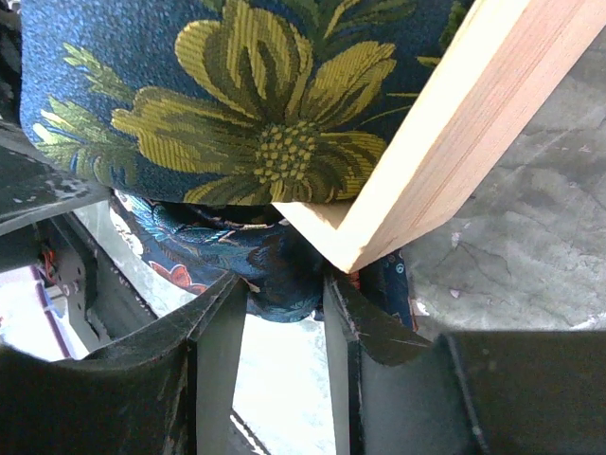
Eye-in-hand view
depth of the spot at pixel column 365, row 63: 6.2 cm
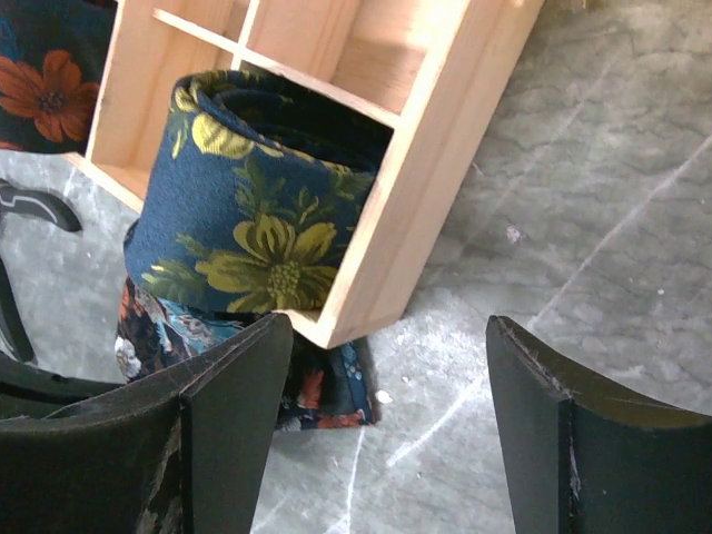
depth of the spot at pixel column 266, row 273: 15.4 cm
